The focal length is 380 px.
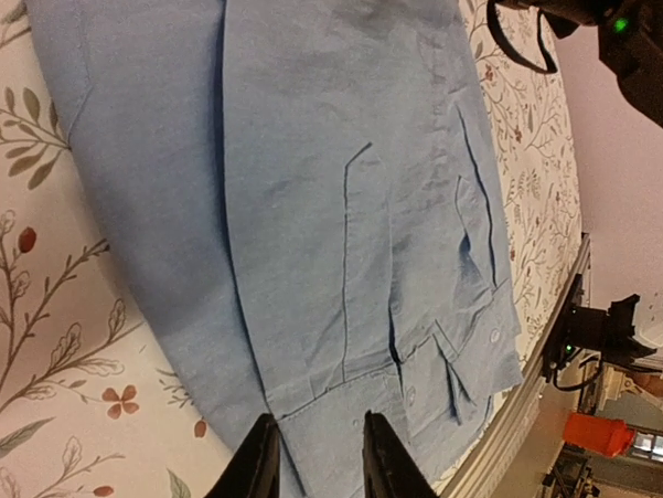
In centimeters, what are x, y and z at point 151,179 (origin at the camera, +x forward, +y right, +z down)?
(11.1, -5.8, -2.2)

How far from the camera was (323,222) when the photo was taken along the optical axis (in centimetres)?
15.6

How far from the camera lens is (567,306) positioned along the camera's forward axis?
483 mm

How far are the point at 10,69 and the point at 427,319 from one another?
0.23 meters

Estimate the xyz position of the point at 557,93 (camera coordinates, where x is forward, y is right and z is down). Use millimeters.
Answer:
(436, 322, -217)

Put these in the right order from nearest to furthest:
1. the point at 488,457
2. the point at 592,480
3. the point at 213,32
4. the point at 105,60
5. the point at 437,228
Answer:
the point at 105,60, the point at 213,32, the point at 437,228, the point at 488,457, the point at 592,480

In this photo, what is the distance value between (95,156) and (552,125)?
0.49 meters

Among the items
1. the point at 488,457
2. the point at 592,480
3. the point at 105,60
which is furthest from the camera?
the point at 592,480

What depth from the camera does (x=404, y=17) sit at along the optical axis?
0.19m

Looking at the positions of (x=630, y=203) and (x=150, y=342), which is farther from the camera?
(x=630, y=203)

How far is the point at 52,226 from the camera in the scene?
0.10m

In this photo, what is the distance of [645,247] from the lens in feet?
1.73

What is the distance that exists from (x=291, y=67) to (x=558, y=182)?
0.43 meters

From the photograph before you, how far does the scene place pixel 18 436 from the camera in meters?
0.09

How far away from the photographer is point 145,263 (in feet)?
0.37

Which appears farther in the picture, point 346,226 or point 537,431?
point 537,431

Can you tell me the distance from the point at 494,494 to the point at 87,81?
576 mm

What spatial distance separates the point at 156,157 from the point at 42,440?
0.11 m

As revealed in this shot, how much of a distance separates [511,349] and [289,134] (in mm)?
287

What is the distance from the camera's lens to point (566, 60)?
1.492 ft

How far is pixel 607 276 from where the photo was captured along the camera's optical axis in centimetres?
61.2

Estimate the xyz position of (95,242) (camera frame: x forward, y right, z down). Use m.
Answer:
(0.106, -0.077, -0.002)

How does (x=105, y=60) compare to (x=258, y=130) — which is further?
(x=258, y=130)
